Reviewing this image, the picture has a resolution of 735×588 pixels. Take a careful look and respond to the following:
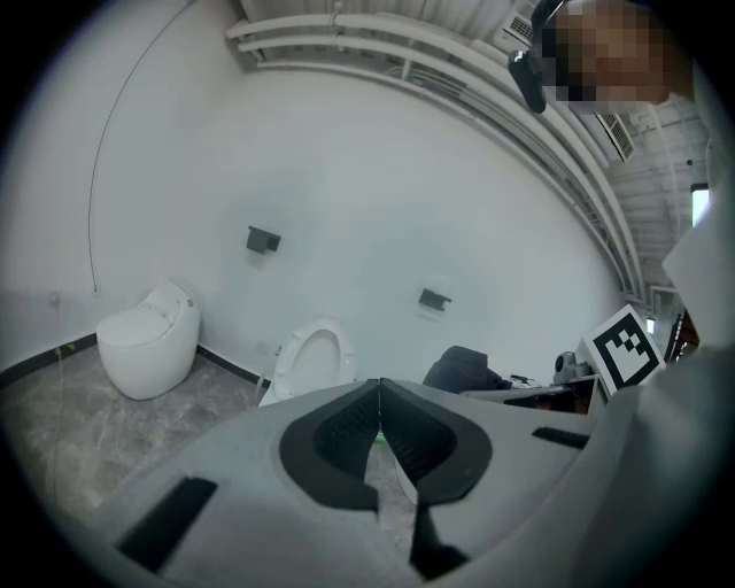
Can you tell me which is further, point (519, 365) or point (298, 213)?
point (519, 365)

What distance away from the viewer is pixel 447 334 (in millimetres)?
1163

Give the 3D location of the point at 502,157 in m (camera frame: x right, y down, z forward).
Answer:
(1.059, -1.125, 1.012)

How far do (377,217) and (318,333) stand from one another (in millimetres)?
756

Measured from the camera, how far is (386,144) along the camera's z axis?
0.955 metres

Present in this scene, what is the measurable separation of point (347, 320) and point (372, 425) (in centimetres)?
102.3

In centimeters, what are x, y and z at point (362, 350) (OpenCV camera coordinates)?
(-7.6, 38.2, 113.2)

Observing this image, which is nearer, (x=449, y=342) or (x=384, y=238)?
(x=384, y=238)

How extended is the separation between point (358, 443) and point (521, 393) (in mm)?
132

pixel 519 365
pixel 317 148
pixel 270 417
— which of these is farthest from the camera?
pixel 519 365

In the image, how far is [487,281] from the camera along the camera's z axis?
1.134 m

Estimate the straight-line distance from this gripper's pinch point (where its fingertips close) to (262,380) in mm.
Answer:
978

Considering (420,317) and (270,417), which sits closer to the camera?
(270,417)

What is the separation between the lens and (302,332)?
0.745 meters

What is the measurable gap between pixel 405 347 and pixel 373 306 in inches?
14.49

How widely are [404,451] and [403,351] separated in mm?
1139

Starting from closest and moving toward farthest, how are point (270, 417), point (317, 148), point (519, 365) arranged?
point (270, 417) < point (317, 148) < point (519, 365)

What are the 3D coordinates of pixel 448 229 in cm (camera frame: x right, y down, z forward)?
(49.7, -43.3, 106.6)

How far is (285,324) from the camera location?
3.504ft

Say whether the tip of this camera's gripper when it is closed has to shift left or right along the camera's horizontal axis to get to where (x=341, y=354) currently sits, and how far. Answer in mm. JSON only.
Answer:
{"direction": "left", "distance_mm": 157}

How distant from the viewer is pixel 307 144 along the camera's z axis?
913 mm

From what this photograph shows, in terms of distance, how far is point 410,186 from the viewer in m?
1.010

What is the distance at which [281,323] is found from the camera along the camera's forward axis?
106.5 centimetres

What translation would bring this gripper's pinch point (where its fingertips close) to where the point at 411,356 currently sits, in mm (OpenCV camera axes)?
(258, 386, 1054)

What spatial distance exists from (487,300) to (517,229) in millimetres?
638

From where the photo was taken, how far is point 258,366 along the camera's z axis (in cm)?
109.3

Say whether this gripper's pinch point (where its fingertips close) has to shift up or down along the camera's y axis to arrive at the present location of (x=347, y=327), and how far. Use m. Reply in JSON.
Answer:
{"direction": "down", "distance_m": 0.166}
